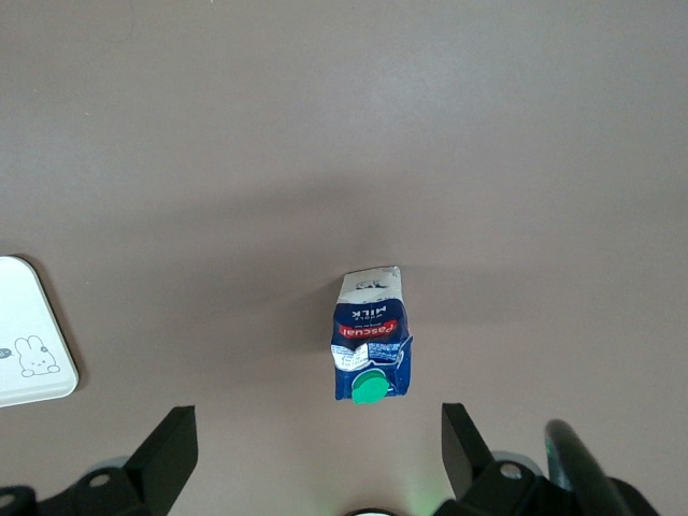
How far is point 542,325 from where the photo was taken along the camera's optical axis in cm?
56.5

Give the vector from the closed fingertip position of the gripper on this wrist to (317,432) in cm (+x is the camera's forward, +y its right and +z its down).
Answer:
(46.4, -3.3, 20.2)

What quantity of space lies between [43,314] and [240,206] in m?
0.327

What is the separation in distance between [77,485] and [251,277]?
18.16 inches

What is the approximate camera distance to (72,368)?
600mm

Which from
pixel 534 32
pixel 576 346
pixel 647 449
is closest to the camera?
pixel 534 32

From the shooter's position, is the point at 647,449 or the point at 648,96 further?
the point at 647,449

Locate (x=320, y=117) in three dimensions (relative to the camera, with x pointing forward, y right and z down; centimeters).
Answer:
(49.5, -3.1, -16.9)

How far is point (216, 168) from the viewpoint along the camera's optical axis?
1.693 ft

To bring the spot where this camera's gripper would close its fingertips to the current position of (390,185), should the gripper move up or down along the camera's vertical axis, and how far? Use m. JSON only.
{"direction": "up", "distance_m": 0.152}

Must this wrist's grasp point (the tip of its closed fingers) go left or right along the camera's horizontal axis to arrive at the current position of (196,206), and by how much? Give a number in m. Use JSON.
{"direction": "left", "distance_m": 0.182}

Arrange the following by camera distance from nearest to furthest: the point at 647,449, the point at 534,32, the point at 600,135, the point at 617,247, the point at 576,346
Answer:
the point at 534,32 < the point at 600,135 < the point at 617,247 < the point at 576,346 < the point at 647,449

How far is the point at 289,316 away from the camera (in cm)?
57.2

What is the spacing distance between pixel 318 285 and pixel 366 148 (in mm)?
187

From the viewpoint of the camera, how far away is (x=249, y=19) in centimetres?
46.6

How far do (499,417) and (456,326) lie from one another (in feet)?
0.546

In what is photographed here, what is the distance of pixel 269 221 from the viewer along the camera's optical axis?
534 mm

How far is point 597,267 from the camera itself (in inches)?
21.22

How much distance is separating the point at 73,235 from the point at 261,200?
259 millimetres

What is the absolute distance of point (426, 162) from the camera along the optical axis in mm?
507

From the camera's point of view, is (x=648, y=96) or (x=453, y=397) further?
(x=453, y=397)

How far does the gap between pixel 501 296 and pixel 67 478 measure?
28.98 inches

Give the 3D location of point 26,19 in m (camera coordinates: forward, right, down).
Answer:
(0.472, -0.365, -0.274)

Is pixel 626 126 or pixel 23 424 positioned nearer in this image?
pixel 626 126

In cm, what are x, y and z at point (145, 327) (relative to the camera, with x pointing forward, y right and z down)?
(58.3, -28.3, 9.5)

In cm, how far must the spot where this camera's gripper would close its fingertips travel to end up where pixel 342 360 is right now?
20.3

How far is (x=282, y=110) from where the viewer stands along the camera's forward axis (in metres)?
0.493
